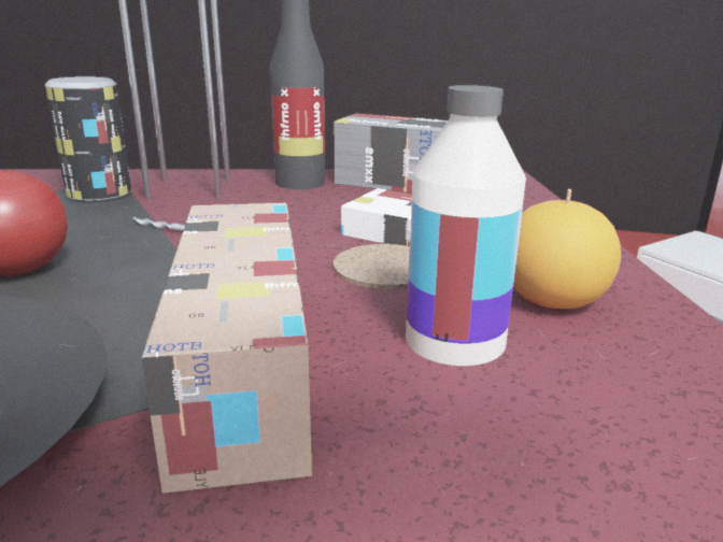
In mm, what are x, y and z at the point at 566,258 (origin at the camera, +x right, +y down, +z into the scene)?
(134, -8, 392)

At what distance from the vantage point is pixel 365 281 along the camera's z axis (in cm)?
46.8

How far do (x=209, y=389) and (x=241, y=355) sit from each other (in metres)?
0.02

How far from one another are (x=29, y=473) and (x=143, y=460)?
0.05 m

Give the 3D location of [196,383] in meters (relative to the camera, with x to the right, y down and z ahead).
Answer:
(-0.066, 0.045, 0.247)

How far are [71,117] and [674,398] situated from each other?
0.59 m

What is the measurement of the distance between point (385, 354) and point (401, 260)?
0.477 ft

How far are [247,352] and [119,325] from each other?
0.647 ft

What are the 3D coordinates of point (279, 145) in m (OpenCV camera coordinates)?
(-0.095, -0.145, 0.706)

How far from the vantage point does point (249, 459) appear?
0.27 meters

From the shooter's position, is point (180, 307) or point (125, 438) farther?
point (125, 438)

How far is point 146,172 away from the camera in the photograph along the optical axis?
0.66m

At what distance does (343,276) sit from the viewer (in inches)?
18.84

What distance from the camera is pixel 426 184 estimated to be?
1.096 feet

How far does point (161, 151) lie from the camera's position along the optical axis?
0.73m

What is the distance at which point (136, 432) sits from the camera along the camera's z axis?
30.6 centimetres

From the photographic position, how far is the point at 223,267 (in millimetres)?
320

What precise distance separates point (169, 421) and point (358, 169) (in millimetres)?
512

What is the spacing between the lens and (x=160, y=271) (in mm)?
489
